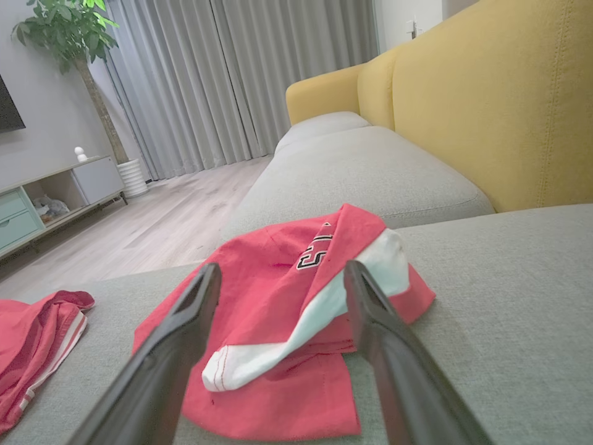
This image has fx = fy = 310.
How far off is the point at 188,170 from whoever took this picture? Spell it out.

thirteen feet

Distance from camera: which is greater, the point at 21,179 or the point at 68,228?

the point at 68,228

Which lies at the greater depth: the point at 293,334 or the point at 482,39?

the point at 482,39

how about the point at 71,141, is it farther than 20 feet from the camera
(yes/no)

no

